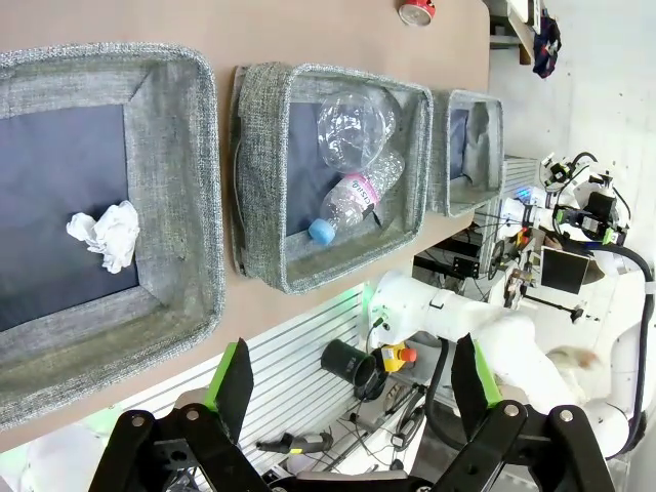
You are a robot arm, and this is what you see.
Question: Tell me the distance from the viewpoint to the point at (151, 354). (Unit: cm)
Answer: around 25.4 cm

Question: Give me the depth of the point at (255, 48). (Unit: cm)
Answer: around 33.6 cm

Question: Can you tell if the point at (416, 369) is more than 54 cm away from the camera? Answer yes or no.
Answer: yes

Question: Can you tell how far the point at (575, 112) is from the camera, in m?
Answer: around 2.568 m

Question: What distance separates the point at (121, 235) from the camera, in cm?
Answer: around 25.2 cm

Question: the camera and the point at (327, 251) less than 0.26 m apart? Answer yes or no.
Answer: no

